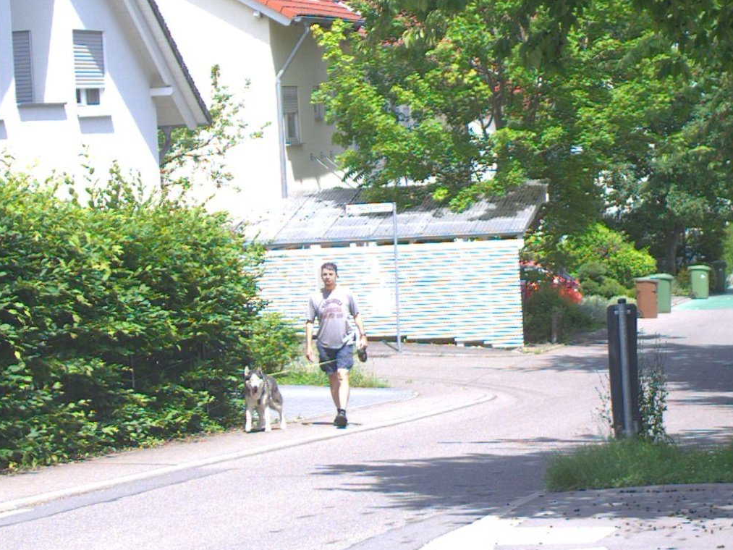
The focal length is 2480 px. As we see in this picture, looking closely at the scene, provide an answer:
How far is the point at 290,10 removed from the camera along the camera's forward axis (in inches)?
1999

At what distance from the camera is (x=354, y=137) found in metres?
56.1

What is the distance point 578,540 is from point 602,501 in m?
2.40

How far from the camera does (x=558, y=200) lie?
1933 inches

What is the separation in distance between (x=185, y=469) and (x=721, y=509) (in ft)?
21.6

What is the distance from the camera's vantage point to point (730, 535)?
13.1m

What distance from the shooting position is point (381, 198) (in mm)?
50664

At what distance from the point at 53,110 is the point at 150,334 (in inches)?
393

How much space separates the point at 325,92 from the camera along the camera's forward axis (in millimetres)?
53458

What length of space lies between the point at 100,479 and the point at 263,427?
8.00 m

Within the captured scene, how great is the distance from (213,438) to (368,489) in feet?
21.7

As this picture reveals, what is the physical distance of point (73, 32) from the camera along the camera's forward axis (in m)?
34.0

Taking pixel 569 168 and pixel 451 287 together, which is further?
pixel 569 168

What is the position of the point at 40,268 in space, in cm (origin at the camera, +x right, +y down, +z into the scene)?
(-270, -5, 2047)

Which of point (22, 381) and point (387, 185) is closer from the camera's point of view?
point (22, 381)

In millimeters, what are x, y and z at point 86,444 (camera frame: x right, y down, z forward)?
(-2424, 1461, 21419)

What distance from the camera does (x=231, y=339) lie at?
26.1 meters

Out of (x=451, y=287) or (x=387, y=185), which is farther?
(x=387, y=185)

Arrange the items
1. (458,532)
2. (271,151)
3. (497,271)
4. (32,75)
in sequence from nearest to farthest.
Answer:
(458,532) < (32,75) < (497,271) < (271,151)

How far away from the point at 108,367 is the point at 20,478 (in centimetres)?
231

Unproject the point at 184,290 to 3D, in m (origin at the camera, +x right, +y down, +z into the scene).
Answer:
(-1.84, 0.16, 24.97)

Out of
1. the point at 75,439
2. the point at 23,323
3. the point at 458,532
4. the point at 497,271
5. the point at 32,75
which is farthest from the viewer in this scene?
the point at 497,271

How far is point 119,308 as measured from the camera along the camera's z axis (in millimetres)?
22166
